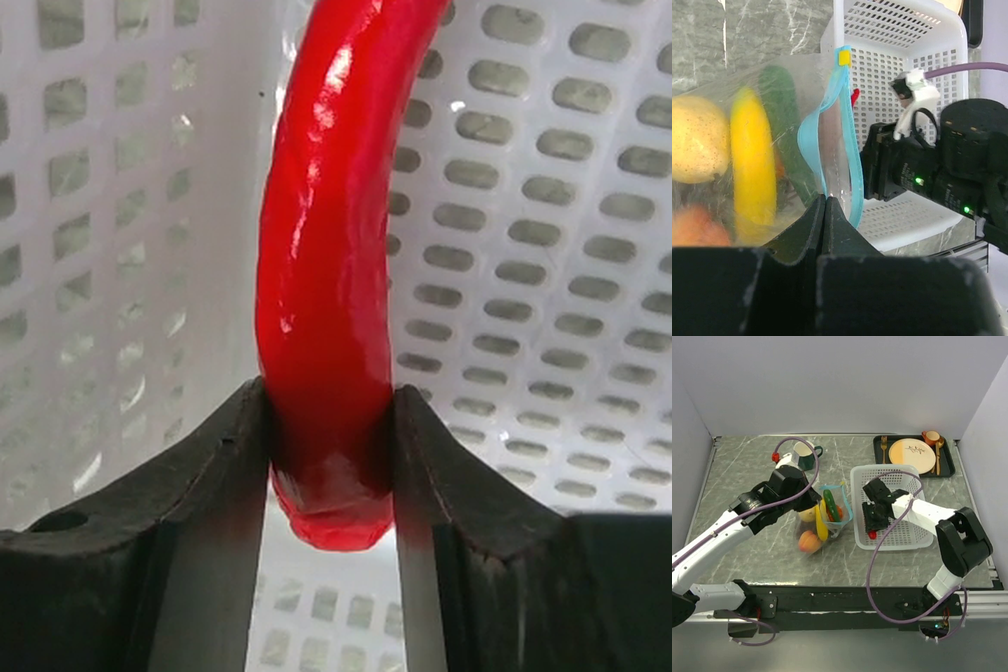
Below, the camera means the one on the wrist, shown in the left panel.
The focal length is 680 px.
Q1. Could you check which is nearer to the camera, the basket at column 617, row 216 or the red chili at column 328, row 250?
A1. red chili

Q2. Is the spot at column 391, row 445 less than 3 in from the camera? Reply YES or NO.
A2. NO

Q3. Give the 3D distance separating the basket at column 617, row 216 and the red chili at column 328, row 250. Use inches. Just the number.
A3. 2.5

Q4. Tell me the distance between the spot at column 248, row 133 and the spot at column 259, row 650. Use inches. Just the number.
A4. 5.3

Q5. distance the spot at column 391, row 445 and the spot at column 552, row 314
Use inches. Just the number.
A5. 1.9

Q6. How far is the spot at column 168, row 230 located from the spot at column 84, row 116? Use inches. Just the number.
A6. 1.3

Q7. Which is nearer in depth, the spot at column 359, row 89 or the spot at column 259, row 650?
A7. spot at column 359, row 89

